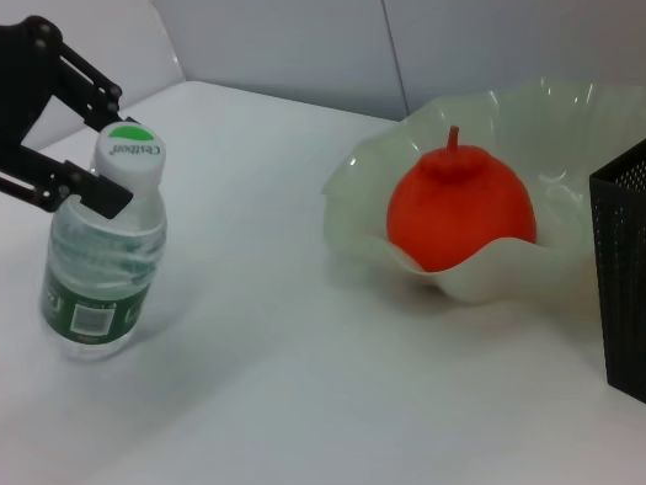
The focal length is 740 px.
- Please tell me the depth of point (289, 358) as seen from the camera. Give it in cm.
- Around 42.8cm.
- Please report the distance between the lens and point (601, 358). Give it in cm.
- Estimated at 35.9cm.
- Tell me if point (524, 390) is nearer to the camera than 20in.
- yes
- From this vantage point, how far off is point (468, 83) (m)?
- Maybe 0.612m.
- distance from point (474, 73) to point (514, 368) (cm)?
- Roughly 30.6cm.
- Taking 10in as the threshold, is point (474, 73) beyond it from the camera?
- yes
